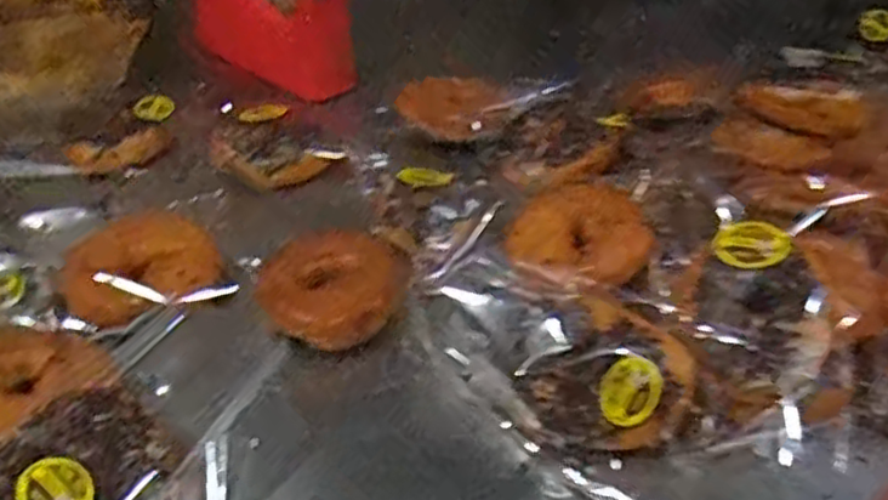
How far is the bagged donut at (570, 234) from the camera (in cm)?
57.4
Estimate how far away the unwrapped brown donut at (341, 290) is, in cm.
58.6
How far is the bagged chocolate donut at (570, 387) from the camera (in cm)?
51.2
